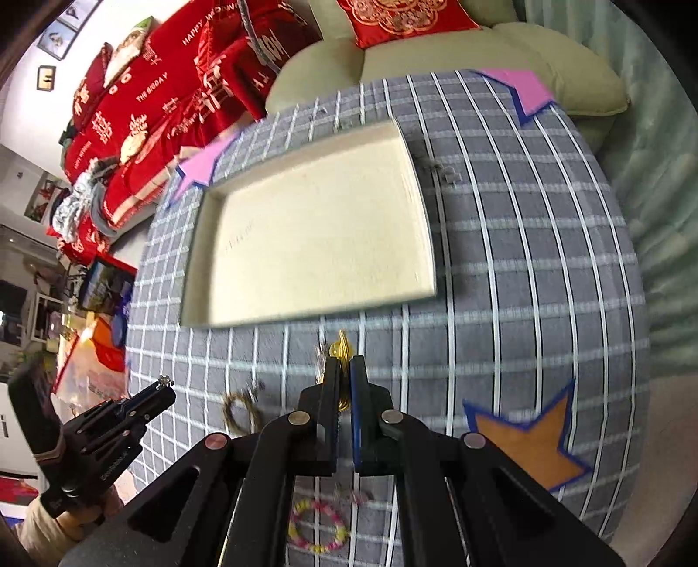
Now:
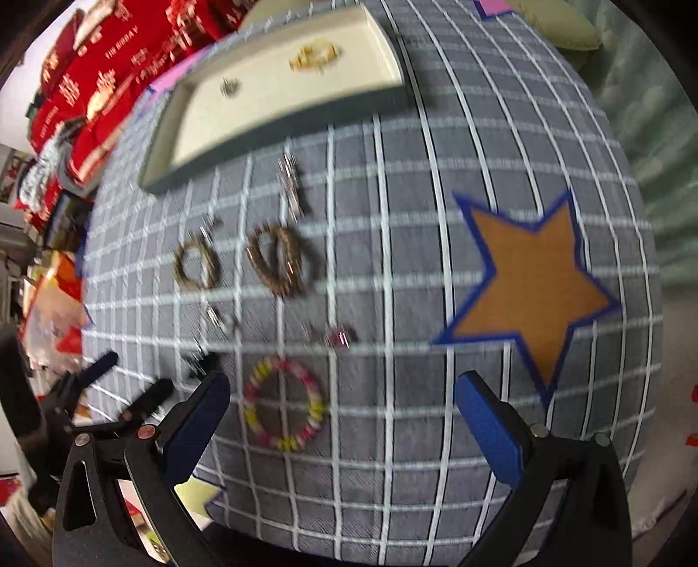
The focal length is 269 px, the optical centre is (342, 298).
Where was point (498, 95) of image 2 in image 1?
[530, 268]
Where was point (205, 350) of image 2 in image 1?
hidden
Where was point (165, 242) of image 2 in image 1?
[211, 381]
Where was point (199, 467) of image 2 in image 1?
hidden
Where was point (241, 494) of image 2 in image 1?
out of view
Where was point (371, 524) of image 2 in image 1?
out of view
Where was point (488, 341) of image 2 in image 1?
hidden
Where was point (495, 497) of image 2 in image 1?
out of view
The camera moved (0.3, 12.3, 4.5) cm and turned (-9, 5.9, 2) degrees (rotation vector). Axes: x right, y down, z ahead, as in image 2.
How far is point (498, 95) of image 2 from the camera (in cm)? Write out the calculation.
In image 1: (530, 268)
Lens distortion: too large to triangulate
Depth: about 16.2 cm
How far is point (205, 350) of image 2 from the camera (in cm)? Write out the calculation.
In image 1: hidden, so can't triangulate
Depth: about 21.0 cm
